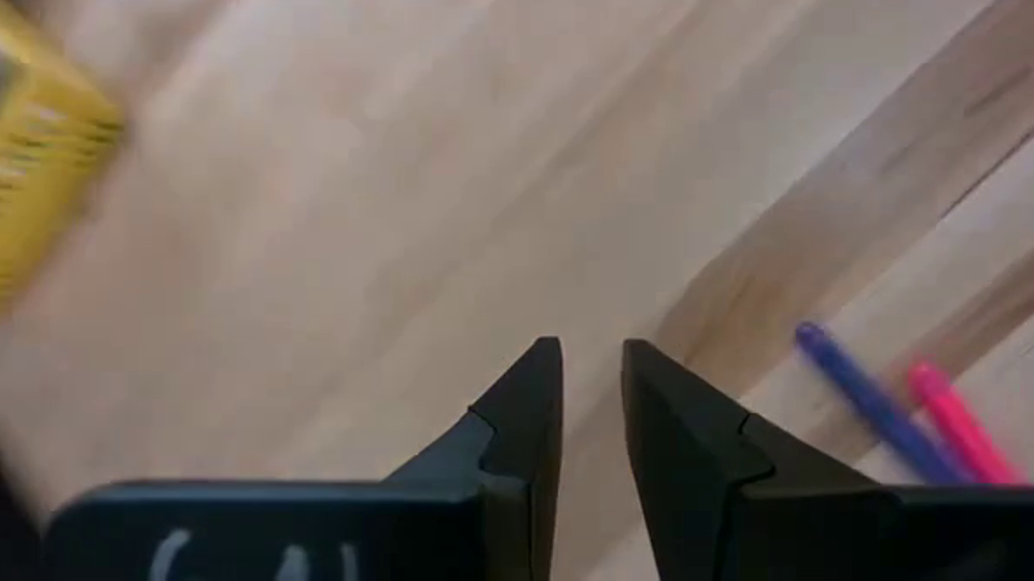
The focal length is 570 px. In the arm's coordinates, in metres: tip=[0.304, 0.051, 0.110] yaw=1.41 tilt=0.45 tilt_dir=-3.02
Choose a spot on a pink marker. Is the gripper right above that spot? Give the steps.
Pink marker: at (957, 426)
Spot straight below the gripper: (613, 343)
Error right in the image ~ 0.118 m
Error up in the image ~ -0.028 m
Image right, in the arm's axes = (cos(yaw), sin(yaw)) = (cos(1.41), sin(1.41)) = (0.160, 0.987)
Image up, in the arm's axes = (-sin(yaw), cos(yaw)) = (-0.987, 0.160)
Move = error right * image right + error up * image up = 0.118 * (0.160, 0.987) + (-0.028) * (-0.987, 0.160) = (0.047, 0.112) m
New position = tip + move = (0.304, 0.051) + (0.047, 0.112) = (0.351, 0.163) m
Length of the move = sqrt(0.047**2 + 0.112**2) = 0.121 m
Lined up (within 0.02 m)? 0.121 >= 0.02, so no
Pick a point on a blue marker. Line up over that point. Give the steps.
Blue marker: at (877, 406)
Spot straight below the gripper: (613, 343)
Error right in the image ~ 0.094 m
Error up in the image ~ -0.022 m
Image right, in the arm's axes = (cos(yaw), sin(yaw)) = (cos(1.41), sin(1.41)) = (0.160, 0.987)
Image up, in the arm's axes = (-sin(yaw), cos(yaw)) = (-0.987, 0.160)
Move = error right * image right + error up * image up = 0.094 * (0.160, 0.987) + (-0.022) * (-0.987, 0.160) = (0.037, 0.089) m
New position = tip + move = (0.304, 0.051) + (0.037, 0.089) = (0.341, 0.140) m
Length of the move = sqrt(0.037**2 + 0.089**2) = 0.096 m
Lined up before moving (within 0.02 m)? 0.096 >= 0.02, so no
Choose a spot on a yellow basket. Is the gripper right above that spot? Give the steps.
Yellow basket: at (51, 118)
Spot straight below the gripper: (613, 343)
Error right in the image ~ -0.218 m
Error up in the image ~ 0.089 m
Image right, in the arm's axes = (cos(yaw), sin(yaw)) = (cos(1.41), sin(1.41)) = (0.160, 0.987)
Image up, in the arm's axes = (-sin(yaw), cos(yaw)) = (-0.987, 0.160)
Move = error right * image right + error up * image up = -0.218 * (0.160, 0.987) + 0.089 * (-0.987, 0.160) = (-0.123, -0.201) m
New position = tip + move = (0.304, 0.051) + (-0.123, -0.201) = (0.181, -0.150) m
Length of the move = sqrt((-0.123)**2 + (-0.201)**2) = 0.236 m
Lined up (within 0.02 m)? 0.236 >= 0.02, so no
